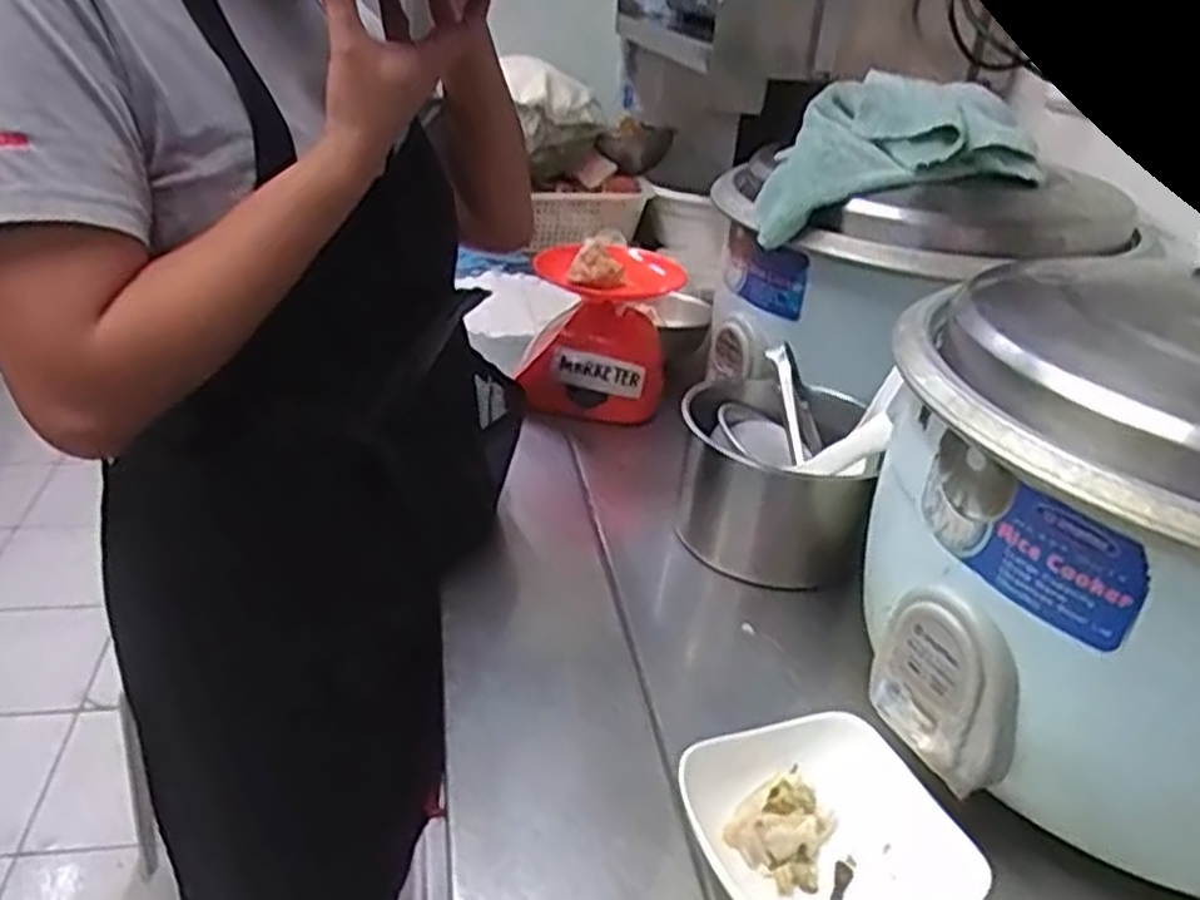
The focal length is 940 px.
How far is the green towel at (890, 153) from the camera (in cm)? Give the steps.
Opposite edges: (751, 222), (1037, 150)
Physical span ≈ 28.6 cm
Span in the image = sqrt((1037 - 751)^2 + (222 - 150)^2) = 295 px
Depth = focal length * physical span / span in the image = 940 * 28.6 / 295 = 91.1 cm
